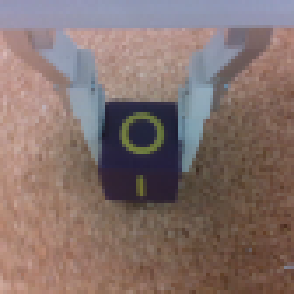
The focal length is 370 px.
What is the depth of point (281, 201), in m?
0.185
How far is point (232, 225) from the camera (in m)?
0.180
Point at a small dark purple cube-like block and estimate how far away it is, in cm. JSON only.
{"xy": [138, 159], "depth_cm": 16.4}
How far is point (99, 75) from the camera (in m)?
0.241
